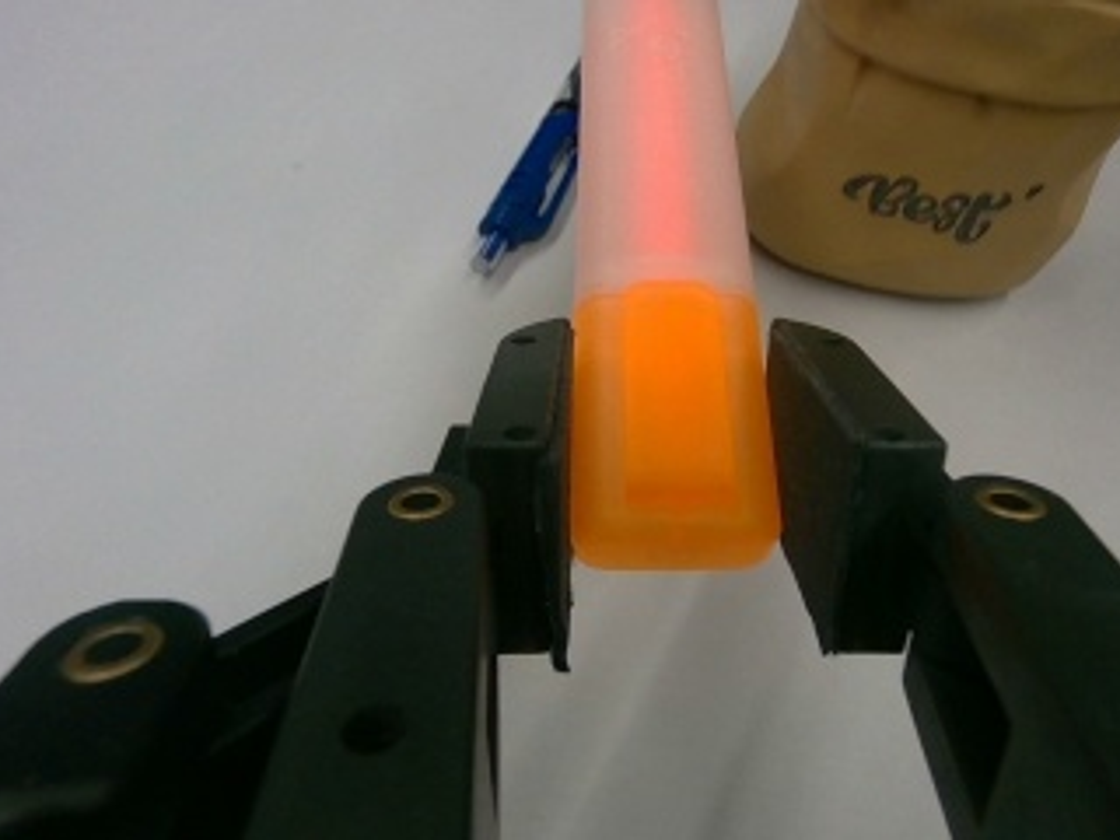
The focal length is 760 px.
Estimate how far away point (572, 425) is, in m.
0.091
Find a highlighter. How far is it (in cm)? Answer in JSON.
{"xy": [673, 509], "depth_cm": 8.1}
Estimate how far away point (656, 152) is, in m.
0.106
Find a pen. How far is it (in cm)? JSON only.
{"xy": [519, 215], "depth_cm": 19.6}
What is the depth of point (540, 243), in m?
0.200
